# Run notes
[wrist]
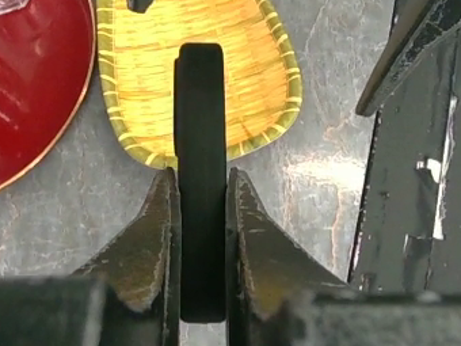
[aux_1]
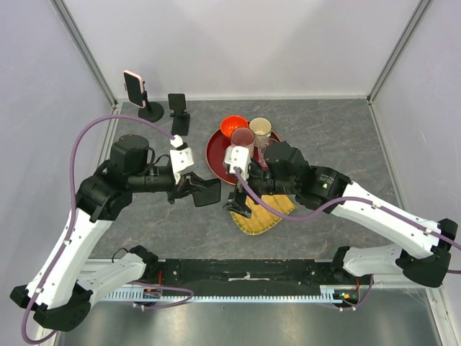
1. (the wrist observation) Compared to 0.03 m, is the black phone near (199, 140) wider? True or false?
false
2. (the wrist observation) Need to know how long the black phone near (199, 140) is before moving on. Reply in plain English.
Estimated 0.072 m.
